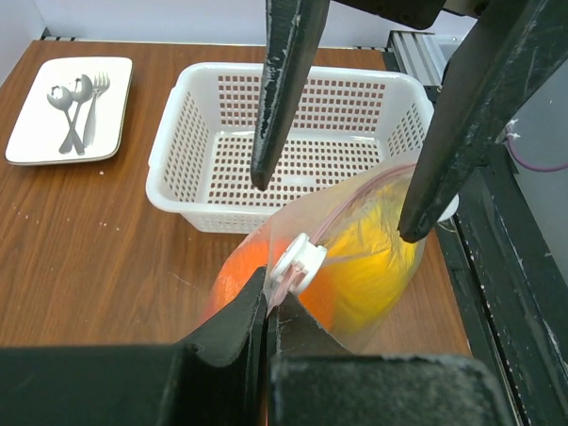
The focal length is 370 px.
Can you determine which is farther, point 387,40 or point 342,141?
point 387,40

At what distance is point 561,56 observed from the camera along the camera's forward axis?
80 millimetres

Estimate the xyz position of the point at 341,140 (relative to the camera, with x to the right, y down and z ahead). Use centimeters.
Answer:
(9.3, -11.6, 59.4)

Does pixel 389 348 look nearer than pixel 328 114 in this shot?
Yes

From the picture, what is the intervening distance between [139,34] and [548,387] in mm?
935

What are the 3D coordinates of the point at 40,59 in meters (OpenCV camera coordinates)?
(-0.458, -0.288, 0.700)

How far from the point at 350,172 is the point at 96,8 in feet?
2.093

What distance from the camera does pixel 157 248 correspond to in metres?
0.476

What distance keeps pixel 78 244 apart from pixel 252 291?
0.440 metres

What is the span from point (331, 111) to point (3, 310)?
0.501 m

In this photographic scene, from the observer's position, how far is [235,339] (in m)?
0.080

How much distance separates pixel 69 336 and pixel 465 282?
0.480 m

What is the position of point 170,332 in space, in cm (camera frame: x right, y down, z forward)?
(-12.8, 13.4, 41.4)

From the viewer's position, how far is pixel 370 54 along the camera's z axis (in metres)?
0.760

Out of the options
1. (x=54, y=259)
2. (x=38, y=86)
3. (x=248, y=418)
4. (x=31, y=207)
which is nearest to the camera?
(x=248, y=418)

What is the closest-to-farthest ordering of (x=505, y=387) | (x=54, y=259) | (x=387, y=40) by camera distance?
(x=505, y=387), (x=54, y=259), (x=387, y=40)

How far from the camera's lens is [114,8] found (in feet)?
2.495

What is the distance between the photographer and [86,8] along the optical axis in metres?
0.761

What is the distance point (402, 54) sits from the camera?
75.6 centimetres

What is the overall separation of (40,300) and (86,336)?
7.7 cm

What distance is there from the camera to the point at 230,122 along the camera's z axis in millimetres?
589

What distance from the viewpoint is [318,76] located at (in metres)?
0.533

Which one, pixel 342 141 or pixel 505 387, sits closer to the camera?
pixel 505 387
